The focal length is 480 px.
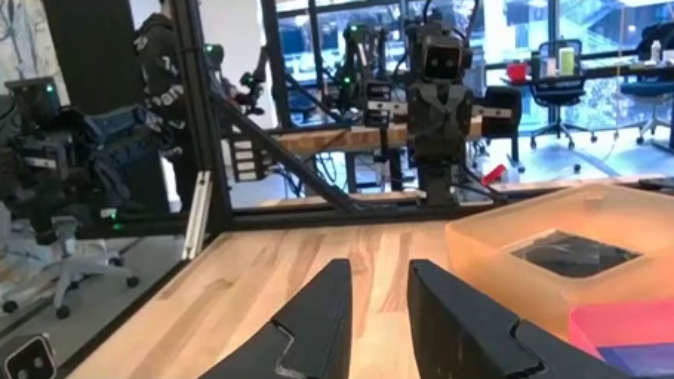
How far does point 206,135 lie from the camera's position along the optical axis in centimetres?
77.4

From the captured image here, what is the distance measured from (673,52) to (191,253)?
4.855 metres

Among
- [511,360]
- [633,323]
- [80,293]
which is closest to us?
[511,360]

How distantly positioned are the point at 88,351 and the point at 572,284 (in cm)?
46.5

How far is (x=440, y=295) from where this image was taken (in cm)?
8.4

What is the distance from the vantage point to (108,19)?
328.9cm

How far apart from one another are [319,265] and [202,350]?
0.204 m

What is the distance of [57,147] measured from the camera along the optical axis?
2.350 ft

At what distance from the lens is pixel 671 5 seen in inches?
163.79

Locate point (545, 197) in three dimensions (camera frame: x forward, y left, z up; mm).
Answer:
(612, -266, -11)

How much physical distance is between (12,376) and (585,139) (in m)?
4.939

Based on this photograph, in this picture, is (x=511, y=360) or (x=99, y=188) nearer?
(x=511, y=360)

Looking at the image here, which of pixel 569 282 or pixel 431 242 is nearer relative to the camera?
pixel 569 282

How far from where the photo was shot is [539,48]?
4451 mm

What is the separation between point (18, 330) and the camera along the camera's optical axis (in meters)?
2.426

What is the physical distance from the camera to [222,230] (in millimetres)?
810

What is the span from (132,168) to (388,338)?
2.290 ft

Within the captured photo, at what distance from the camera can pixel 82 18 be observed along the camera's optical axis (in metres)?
3.257

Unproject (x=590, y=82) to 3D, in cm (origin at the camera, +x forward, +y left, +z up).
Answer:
(440.5, -231.5, 98.0)

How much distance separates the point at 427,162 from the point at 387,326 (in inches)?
13.20

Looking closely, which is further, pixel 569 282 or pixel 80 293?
pixel 80 293

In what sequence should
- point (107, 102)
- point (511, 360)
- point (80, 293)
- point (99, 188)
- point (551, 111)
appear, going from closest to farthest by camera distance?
point (511, 360) → point (99, 188) → point (80, 293) → point (107, 102) → point (551, 111)

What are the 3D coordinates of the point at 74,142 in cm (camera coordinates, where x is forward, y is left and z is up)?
(79.5, 42.9, 7.6)
